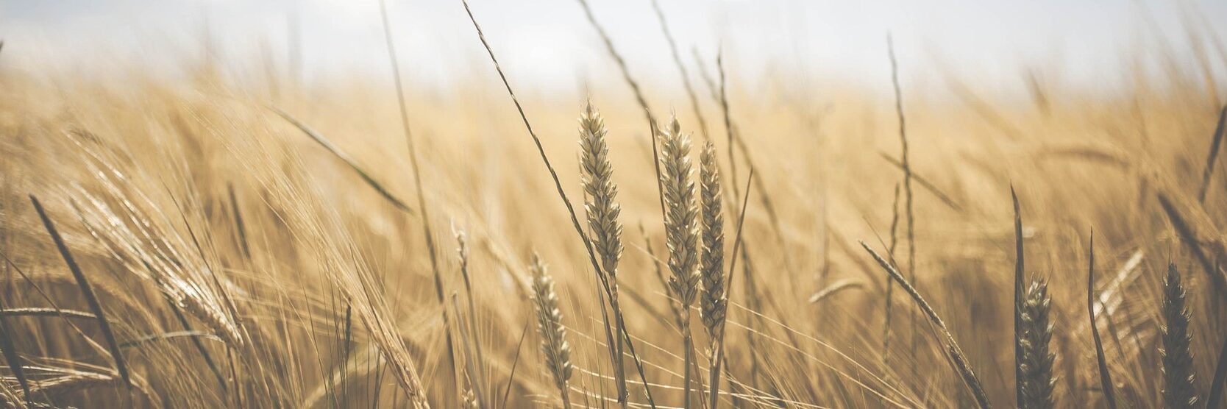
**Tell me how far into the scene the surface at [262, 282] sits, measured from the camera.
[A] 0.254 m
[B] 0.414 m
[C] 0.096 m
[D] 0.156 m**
B

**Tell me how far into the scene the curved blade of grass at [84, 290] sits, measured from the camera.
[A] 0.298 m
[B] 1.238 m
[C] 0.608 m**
A

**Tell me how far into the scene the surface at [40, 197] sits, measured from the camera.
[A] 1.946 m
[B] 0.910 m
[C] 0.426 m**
C

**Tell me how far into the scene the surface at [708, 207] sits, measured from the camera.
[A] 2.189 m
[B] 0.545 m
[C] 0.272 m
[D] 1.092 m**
C

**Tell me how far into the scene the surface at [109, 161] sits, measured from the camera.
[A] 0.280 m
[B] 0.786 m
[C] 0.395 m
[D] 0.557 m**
C

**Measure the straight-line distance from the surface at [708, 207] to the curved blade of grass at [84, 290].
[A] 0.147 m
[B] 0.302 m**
B

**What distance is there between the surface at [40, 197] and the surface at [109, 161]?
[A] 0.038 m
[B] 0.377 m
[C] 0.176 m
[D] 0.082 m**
D

